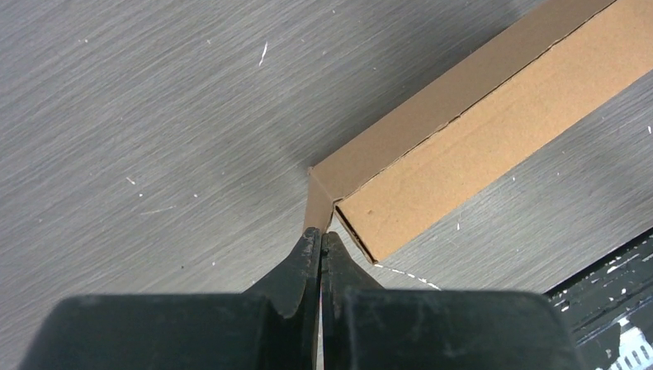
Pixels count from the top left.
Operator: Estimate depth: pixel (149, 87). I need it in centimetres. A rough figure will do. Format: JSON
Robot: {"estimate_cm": 36}
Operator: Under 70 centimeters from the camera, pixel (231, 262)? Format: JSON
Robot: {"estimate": true}
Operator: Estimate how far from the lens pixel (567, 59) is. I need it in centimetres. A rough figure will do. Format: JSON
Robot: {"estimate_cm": 19}
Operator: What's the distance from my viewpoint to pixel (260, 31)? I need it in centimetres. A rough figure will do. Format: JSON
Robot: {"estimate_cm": 36}
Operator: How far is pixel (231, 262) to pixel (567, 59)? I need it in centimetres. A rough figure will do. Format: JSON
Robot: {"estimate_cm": 33}
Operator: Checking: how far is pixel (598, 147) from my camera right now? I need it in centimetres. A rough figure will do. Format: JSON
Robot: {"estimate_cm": 38}
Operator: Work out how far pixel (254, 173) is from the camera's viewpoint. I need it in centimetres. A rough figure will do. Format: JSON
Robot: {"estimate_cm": 37}
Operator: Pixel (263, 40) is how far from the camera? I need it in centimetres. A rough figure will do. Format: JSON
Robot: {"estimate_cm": 36}
